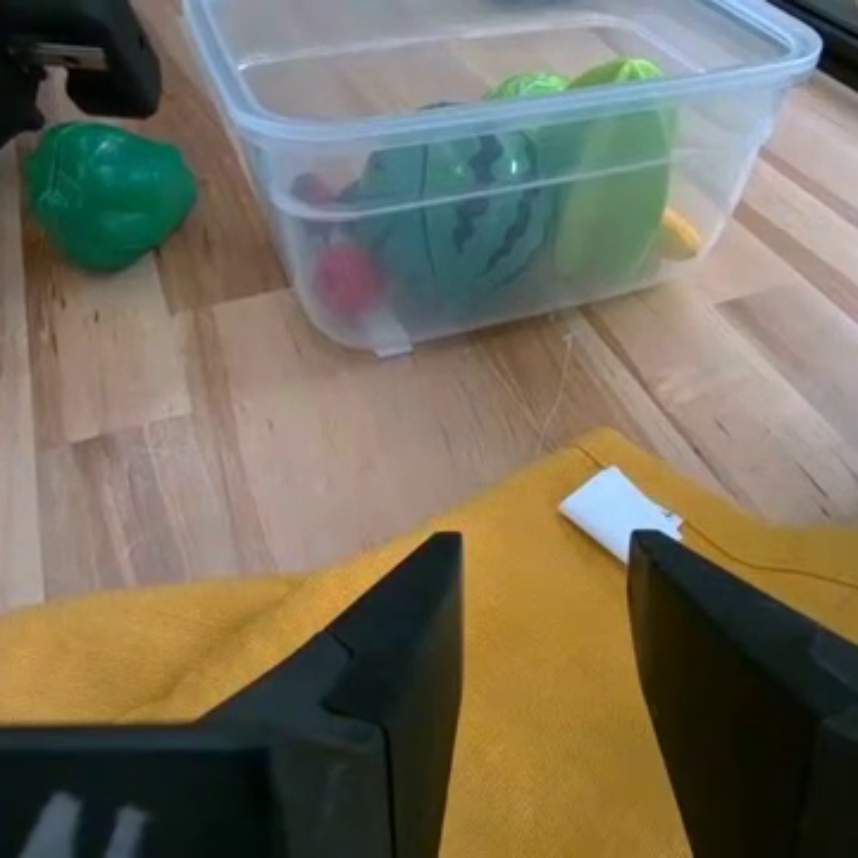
The along-axis distance from the fingertips to the striped melon at [456, 203] works out to 5.0 in.
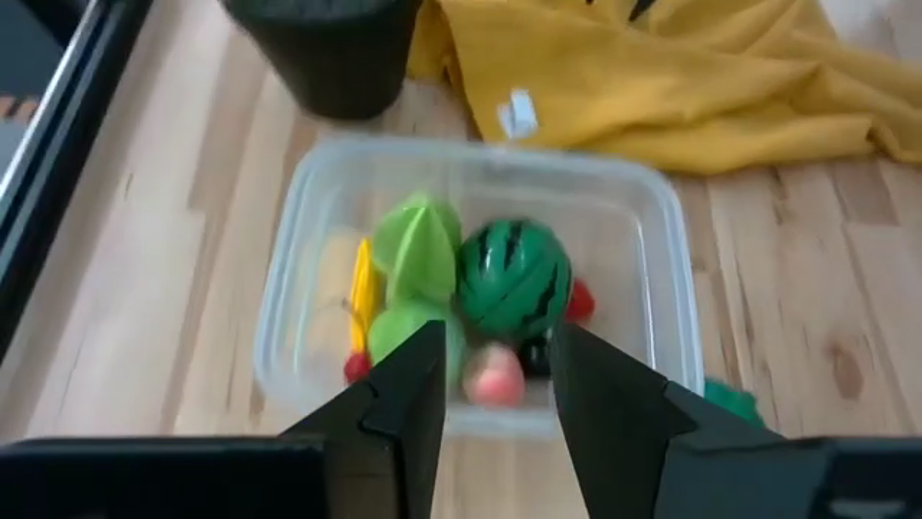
The along-axis distance from the fingertips to the striped melon at [515, 277] works out to 4.2 in.
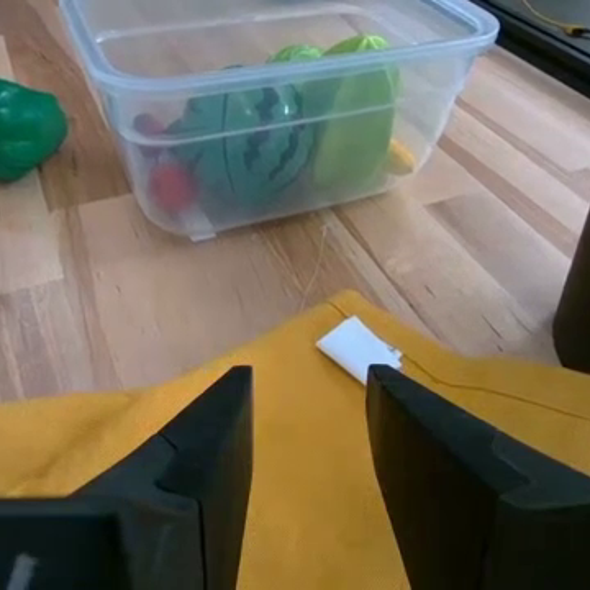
The along-axis distance from the fingertips to the striped melon at [264, 146] works out to 5.3 in.
